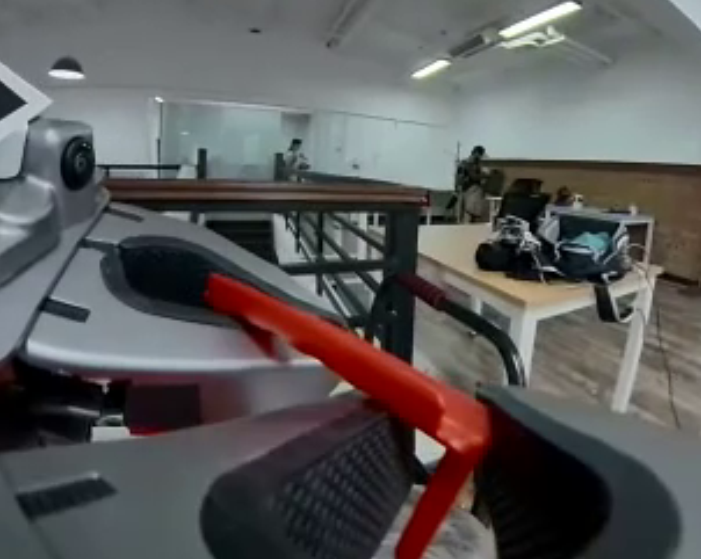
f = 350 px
Prompt: is the camera less than 2 meters away from the point at (644, 61)
True or false?
Response: false

Prompt: is the camera less than 2 meters away from the point at (662, 105)
True or false?
Response: false

Prompt: is the camera less than 10 meters away from the point at (391, 89)
True or false?
Response: true

Prompt: is the camera less than 2 meters away from the point at (460, 251)
True or false?
Response: true

Prompt: is the camera less than 3 meters away from the point at (692, 383)
True or false?
Response: true

Prompt: is the camera less than 3 meters away from the point at (140, 52)
True or false?
Response: false

